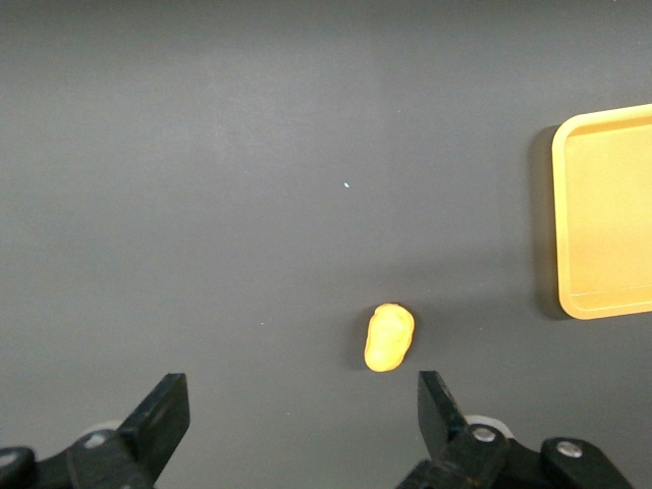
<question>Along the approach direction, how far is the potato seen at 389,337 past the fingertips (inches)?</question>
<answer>The approach depth from the fingertips to the potato seen at 389,337 is about 13.4 in.</answer>
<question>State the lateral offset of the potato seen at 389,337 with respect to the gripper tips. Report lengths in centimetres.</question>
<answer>The side-to-side move that centers the gripper on the potato seen at 389,337 is 8.8 cm right.</answer>
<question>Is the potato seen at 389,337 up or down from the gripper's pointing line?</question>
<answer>In gripper coordinates, pointing straight at the potato seen at 389,337 requires the gripper to move down.</answer>
